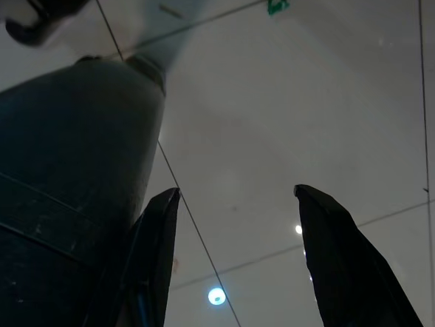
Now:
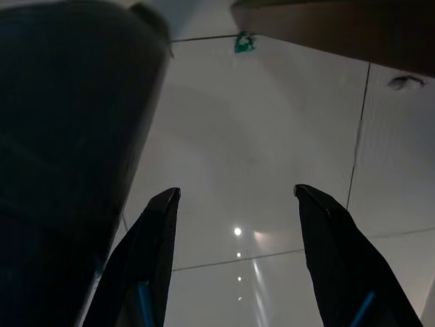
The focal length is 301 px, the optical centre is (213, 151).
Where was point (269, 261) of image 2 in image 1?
hidden
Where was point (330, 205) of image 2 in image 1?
on the gripper
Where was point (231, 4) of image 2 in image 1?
out of view
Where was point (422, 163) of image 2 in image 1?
out of view
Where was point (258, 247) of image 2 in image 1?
hidden
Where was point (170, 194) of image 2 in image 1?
on the gripper
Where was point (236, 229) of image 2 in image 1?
hidden
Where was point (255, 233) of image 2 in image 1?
hidden
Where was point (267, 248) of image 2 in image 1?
hidden
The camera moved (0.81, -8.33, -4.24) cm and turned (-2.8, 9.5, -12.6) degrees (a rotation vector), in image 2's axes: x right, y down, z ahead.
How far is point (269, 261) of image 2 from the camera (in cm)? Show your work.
Match in image 1: hidden, so can't triangulate
Depth by eye: about 90.5 cm
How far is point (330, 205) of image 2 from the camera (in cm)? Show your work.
Match in image 1: it moves with the camera, so can't triangulate
Depth by eye: about 9.3 cm
